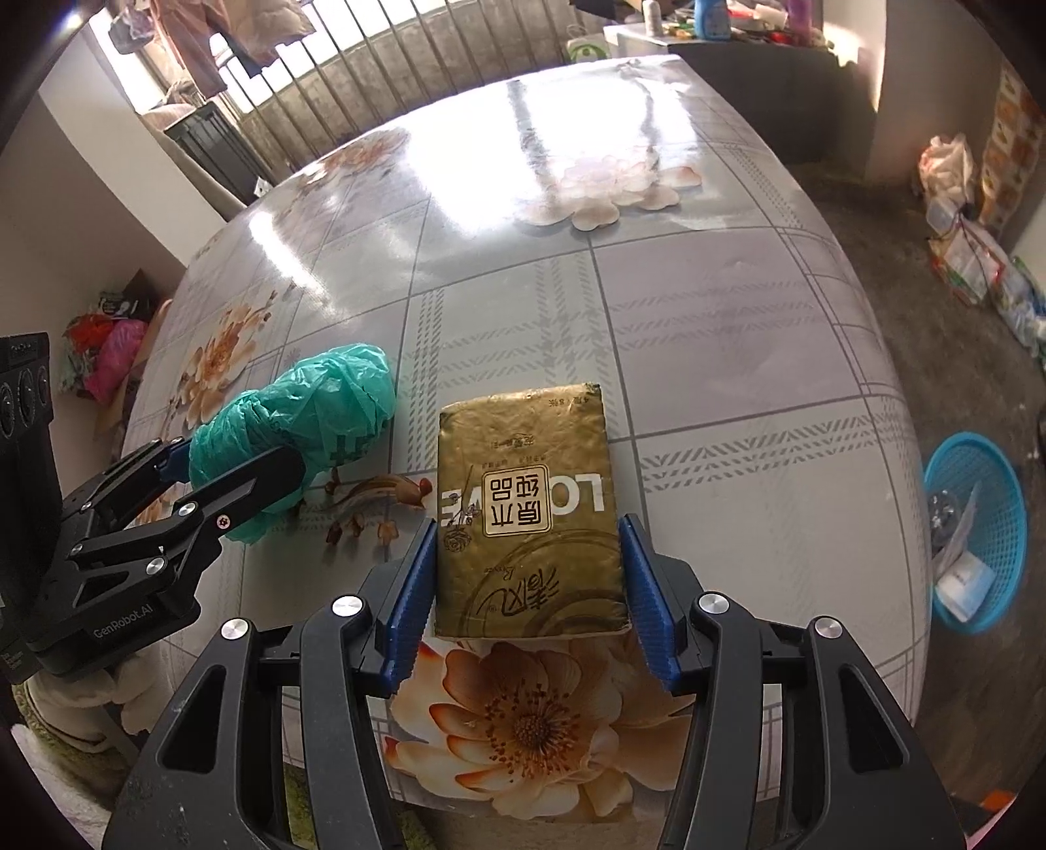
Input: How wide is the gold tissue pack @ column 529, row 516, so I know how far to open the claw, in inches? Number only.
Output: 2.0
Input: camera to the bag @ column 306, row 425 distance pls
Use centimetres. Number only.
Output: 13.6
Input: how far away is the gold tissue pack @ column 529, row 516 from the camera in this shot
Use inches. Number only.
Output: 4.3
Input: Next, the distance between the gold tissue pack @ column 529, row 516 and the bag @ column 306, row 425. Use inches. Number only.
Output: 3.6
